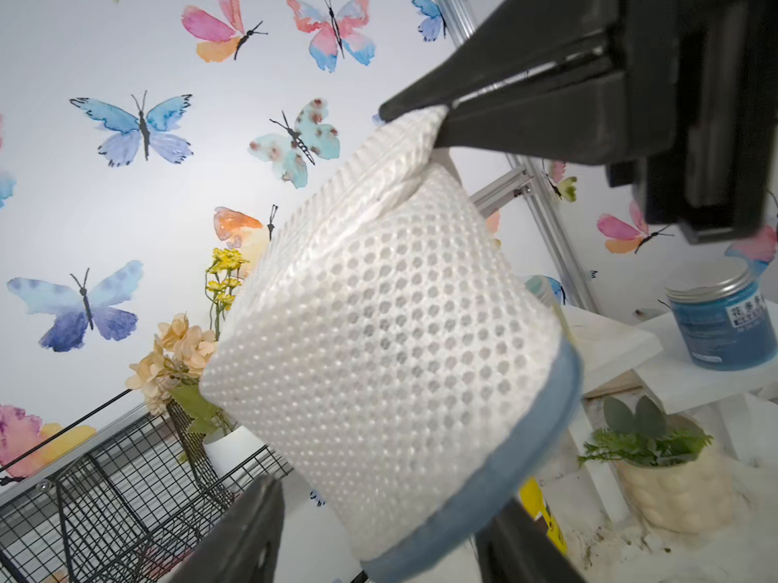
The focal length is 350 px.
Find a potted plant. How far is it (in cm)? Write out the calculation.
Pixel: (673, 475)
Opposite edges: (632, 502), (697, 425)
Apparent size = √((697 - 632)² + (502 - 425)²) = 101 px
Real size ≈ 10.8 cm
Depth = focal length × real size / apparent size = 350 × 10.8 / 101 = 37.4 cm
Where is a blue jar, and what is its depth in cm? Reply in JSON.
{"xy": [715, 291], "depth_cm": 31.5}
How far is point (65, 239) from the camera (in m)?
0.43
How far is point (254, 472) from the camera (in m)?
0.35
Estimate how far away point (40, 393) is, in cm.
42.1
